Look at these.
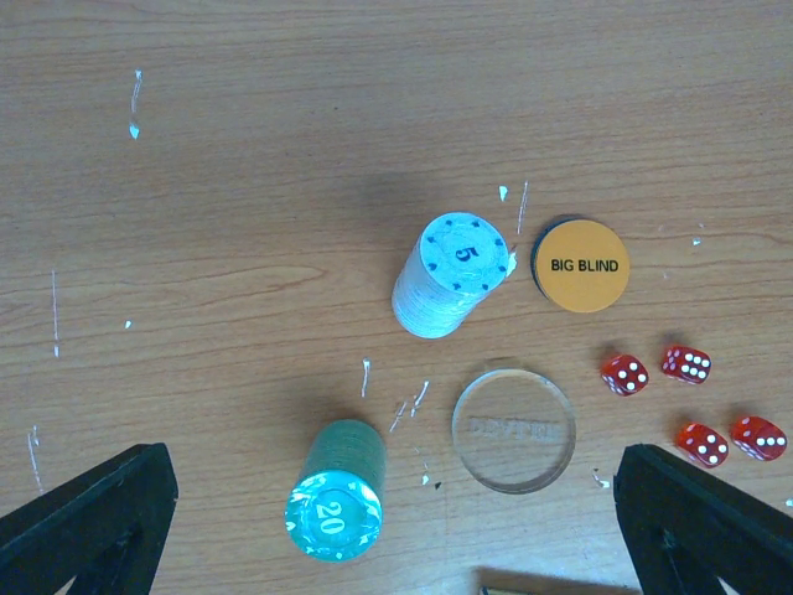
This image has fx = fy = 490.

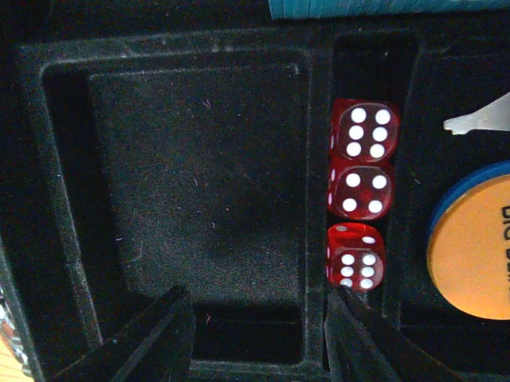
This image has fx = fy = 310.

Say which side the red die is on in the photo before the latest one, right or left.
Right
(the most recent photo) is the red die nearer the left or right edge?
Right
